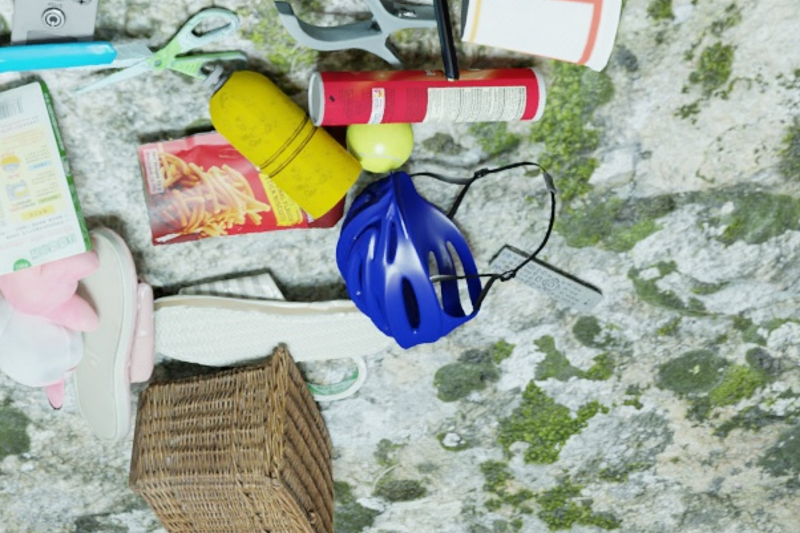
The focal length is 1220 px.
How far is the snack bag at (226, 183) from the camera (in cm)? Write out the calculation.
Edge pixels: (148, 221), (343, 200)
Real span across the line of sight: about 19.7 cm
Span in the image = sqrt((343 - 148)^2 + (221 - 200)^2) = 196 px
Depth = focal length * real span / span in the image = 1220 * 19.7 / 196 = 122.6 cm
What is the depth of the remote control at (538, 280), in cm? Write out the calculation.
Edge pixels: (494, 255), (598, 303)
Real span across the line of sight: about 12.5 cm
Span in the image = sqrt((598 - 494)^2 + (303 - 255)^2) = 115 px
Depth = focal length * real span / span in the image = 1220 * 12.5 / 115 = 132.6 cm
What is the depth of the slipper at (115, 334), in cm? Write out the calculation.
Edge pixels: (118, 233), (104, 440)
Real span across the line of sight: about 22.2 cm
Span in the image = sqrt((118 - 104)^2 + (440 - 233)^2) = 207 px
Depth = focal length * real span / span in the image = 1220 * 22.2 / 207 = 130.8 cm
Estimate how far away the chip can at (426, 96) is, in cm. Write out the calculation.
Edge pixels: (308, 99), (544, 93)
Real span across the line of sight: about 22.1 cm
Span in the image = sqrt((544 - 308)^2 + (99 - 93)^2) = 236 px
Depth = focal length * real span / span in the image = 1220 * 22.1 / 236 = 114.2 cm
